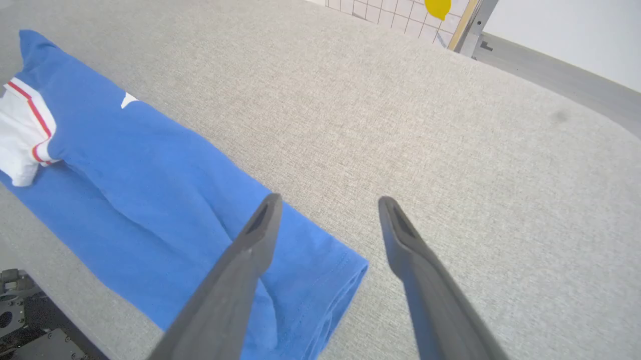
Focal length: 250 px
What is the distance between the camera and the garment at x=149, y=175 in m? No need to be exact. 0.21 meters
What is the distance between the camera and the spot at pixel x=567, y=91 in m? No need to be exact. 0.84 meters
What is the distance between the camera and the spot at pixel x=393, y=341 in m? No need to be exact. 0.18 meters
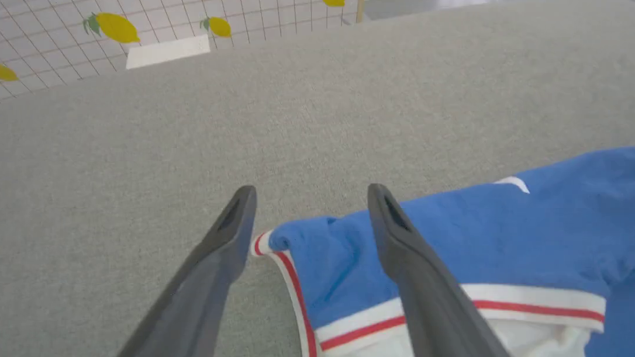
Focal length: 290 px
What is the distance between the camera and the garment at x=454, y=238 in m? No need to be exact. 0.19 meters
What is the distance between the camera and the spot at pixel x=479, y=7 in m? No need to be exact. 0.43 meters
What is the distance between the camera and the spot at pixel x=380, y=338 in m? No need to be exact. 0.16 meters
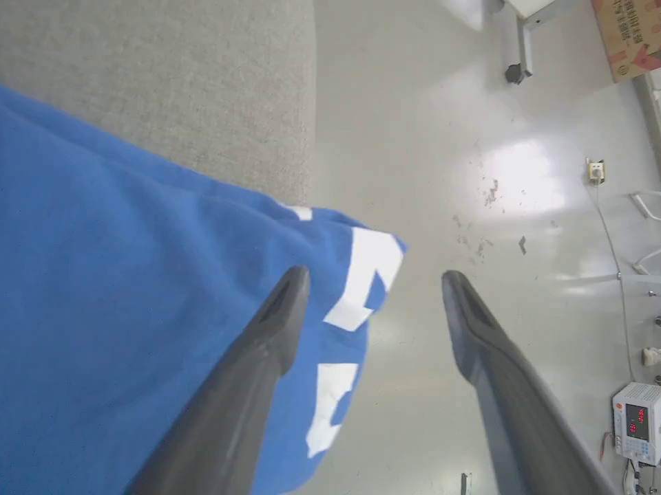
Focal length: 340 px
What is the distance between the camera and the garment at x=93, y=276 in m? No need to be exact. 0.14 meters
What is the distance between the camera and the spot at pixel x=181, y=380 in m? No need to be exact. 0.15 meters
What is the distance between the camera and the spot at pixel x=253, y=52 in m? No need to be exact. 0.19 meters
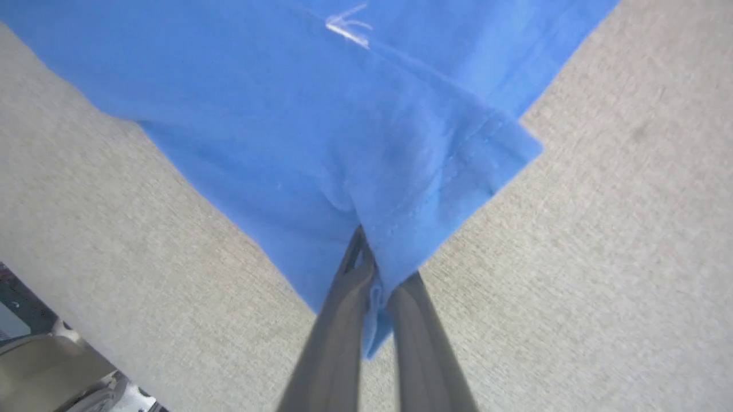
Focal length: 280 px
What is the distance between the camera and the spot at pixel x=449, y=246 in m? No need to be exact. 0.14 meters
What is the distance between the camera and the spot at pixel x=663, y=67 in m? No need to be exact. 0.14 meters
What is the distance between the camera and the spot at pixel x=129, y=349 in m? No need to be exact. 0.16 meters
